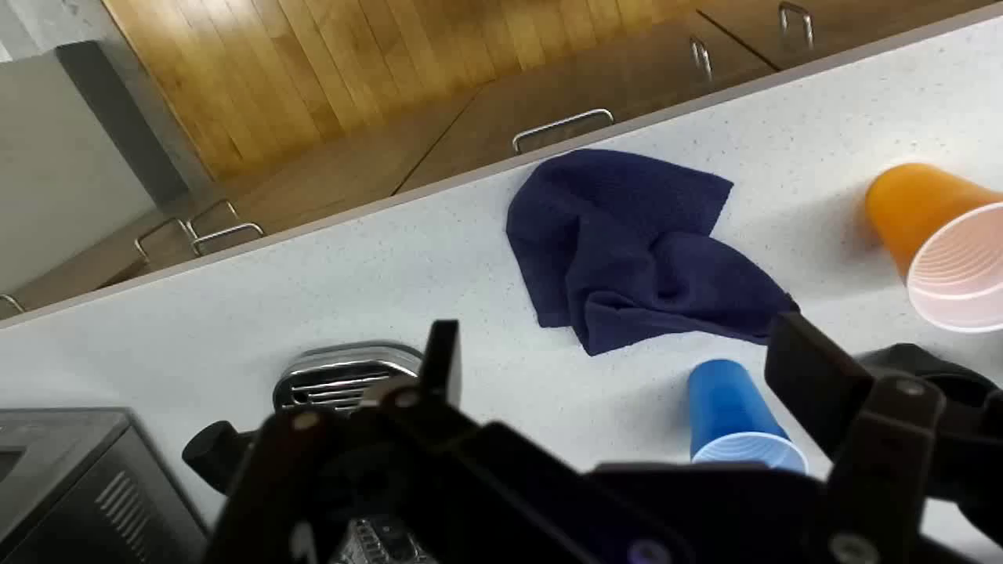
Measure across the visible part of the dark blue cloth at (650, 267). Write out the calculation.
Physical size: about 14.9 cm
Opposite edges: (644, 157), (655, 336)
Size in the image = sqrt((655 - 644)^2 + (336 - 157)^2) = 179 px
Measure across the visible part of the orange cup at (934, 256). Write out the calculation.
Physical size: about 11.3 cm
Opposite edges: (934, 167), (934, 323)
Size in the image = 323 - 167 = 156 px
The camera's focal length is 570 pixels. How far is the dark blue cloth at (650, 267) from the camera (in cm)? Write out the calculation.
Depth = focal length * physical size / size in the image = 570 * 14.9 / 179 = 47.4 cm
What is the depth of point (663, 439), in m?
0.611
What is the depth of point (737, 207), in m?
0.476
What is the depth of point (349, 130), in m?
1.230
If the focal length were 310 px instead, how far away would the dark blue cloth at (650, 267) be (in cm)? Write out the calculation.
Depth = focal length * physical size / size in the image = 310 * 14.9 / 179 = 25.8 cm
